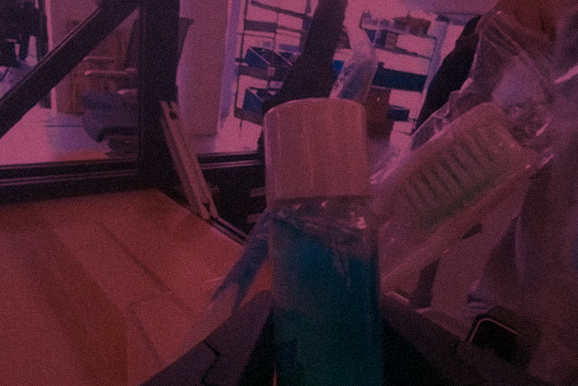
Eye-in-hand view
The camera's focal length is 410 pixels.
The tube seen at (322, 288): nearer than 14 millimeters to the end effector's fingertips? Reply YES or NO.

NO

